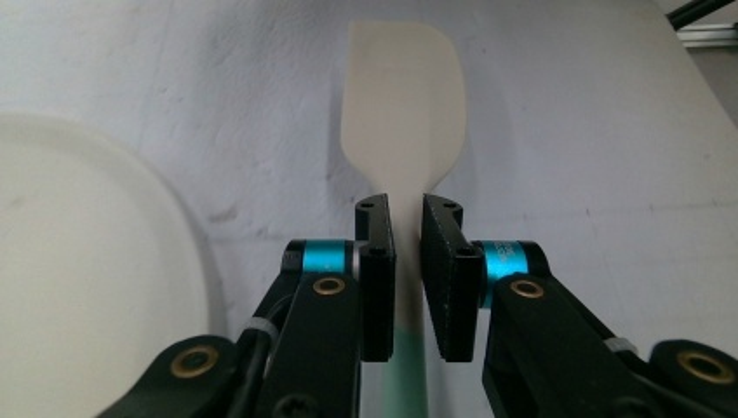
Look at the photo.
Query: camera to the spot at pixel [164, 56] distance pls
Answer in centimetres.
Result: 18 centimeters
Query: Next, the distance between the spot at pixel [415, 180] and the cream spatula at [401, 105]. Answer in centimetres.
Result: 3 centimeters
Query: How far away does the cream spatula at [401, 105] sit from the point where this was shot (centimetres)?
Result: 12 centimeters
Query: What is the depth value of the spot at pixel [211, 173] (centimetres)?
Result: 15 centimeters
Query: How far off is the spot at pixel [409, 326] from whoever took this picture (centimetres)?
Result: 9 centimeters
